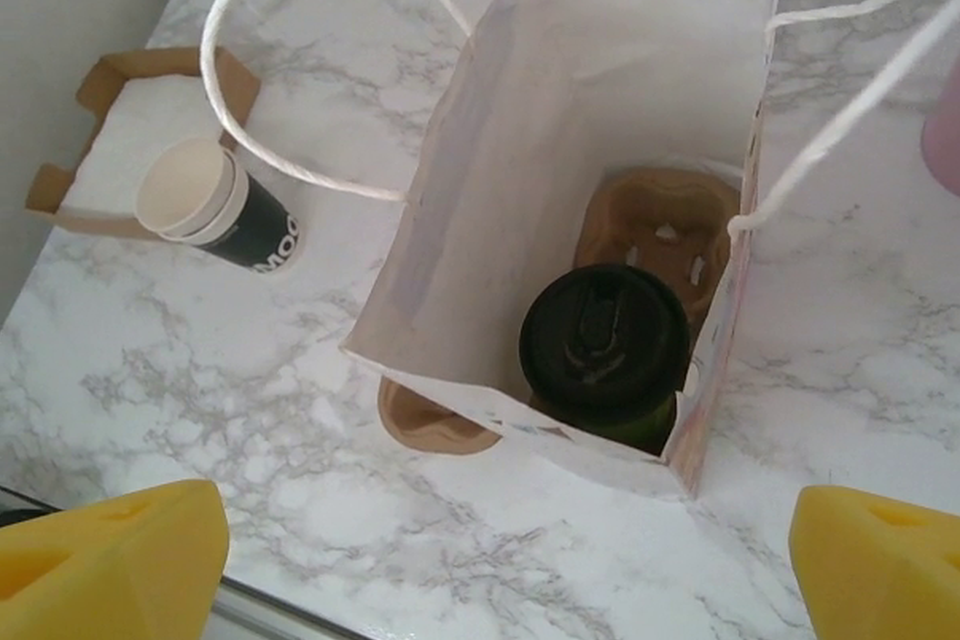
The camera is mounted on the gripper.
Q1. How far ahead of the fingertips, in the direction they point, is the carrier at column 671, row 220?
A1. 36.9 cm in the pointing direction.

Q2. how much do we translate the arm in the plane perpendicular to the gripper's axis to target the bag at column 521, row 124
A2. Roughly 0.6 cm right and 0.5 cm up.

Q3. Question for the scene: gripper goes 46 cm ahead in its facing direction — is the bag at column 521, row 124 still beyond it?
A3. no

